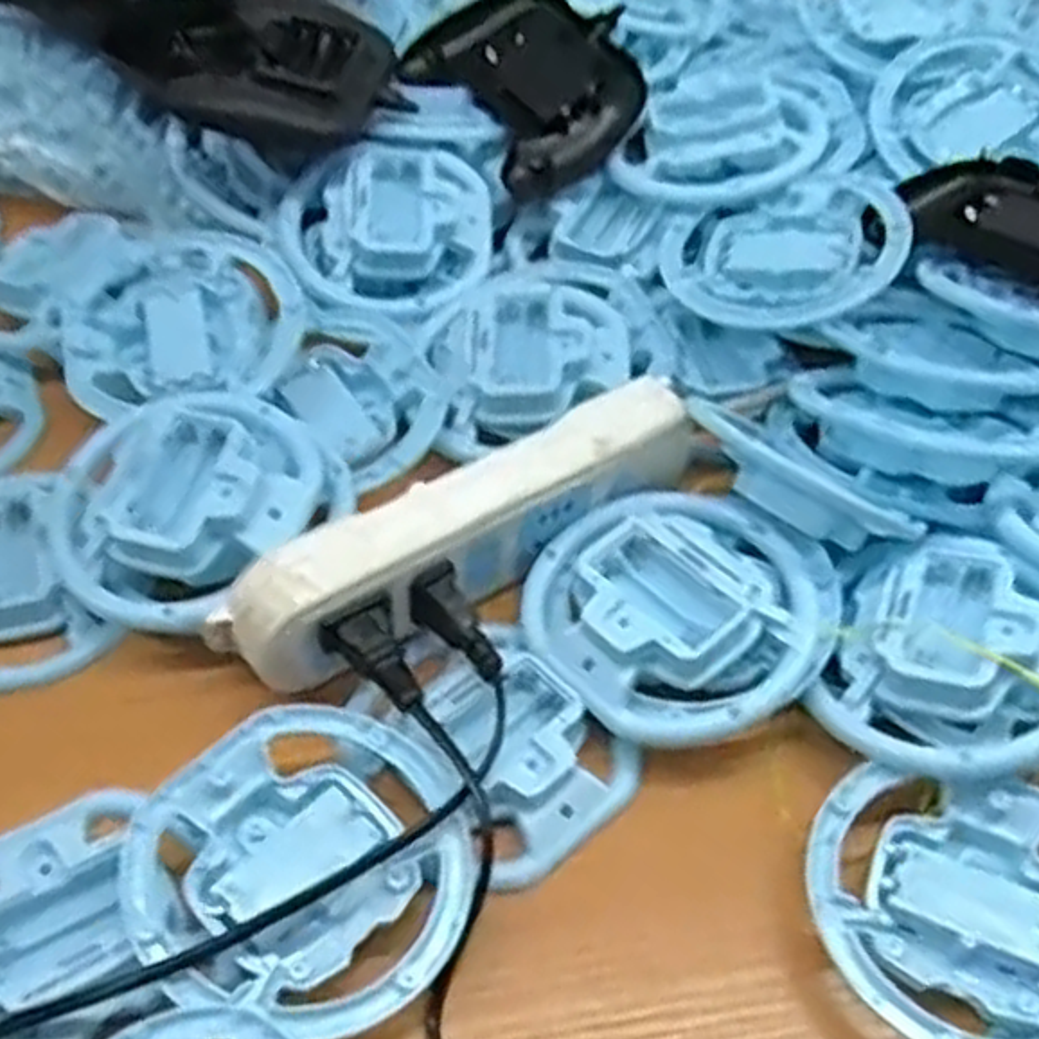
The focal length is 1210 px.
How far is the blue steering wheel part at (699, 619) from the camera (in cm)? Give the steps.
Opposite edges: (520, 619), (837, 619)
Real size ~ 11.5 cm
Apparent size = 837 - 520 = 317 px
Depth = focal length * real size / apparent size = 1210 * 11.5 / 317 = 43.9 cm
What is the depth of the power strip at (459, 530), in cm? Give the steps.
Opposite edges: (216, 650), (684, 401)
Real size ~ 19.9 cm
Apparent size = sqrt((684 - 216)**2 + (650 - 401)**2) = 530 px
Depth = focal length * real size / apparent size = 1210 * 19.9 / 530 = 45.4 cm
